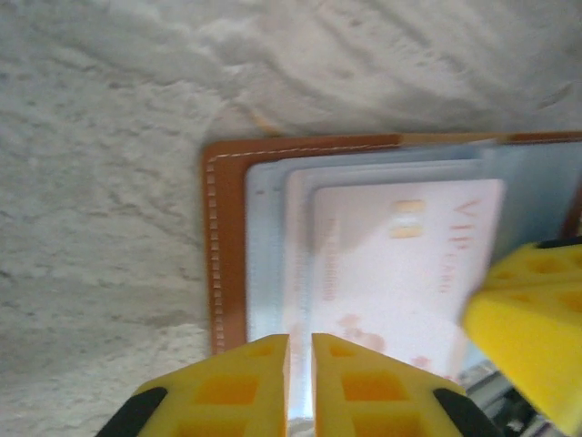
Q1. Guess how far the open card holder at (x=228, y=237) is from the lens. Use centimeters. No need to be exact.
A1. The camera is 9 cm from the open card holder at (x=228, y=237).

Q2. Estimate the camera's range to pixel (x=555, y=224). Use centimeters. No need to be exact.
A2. Roughly 15 cm.

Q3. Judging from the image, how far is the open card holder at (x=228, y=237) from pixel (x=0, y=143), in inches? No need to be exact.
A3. About 2 in apart.

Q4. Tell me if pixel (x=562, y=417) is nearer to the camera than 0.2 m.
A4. Yes.

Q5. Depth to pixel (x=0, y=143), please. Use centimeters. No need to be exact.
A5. About 6 cm from the camera.

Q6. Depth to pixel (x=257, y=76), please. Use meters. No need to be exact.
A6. Around 0.08 m.

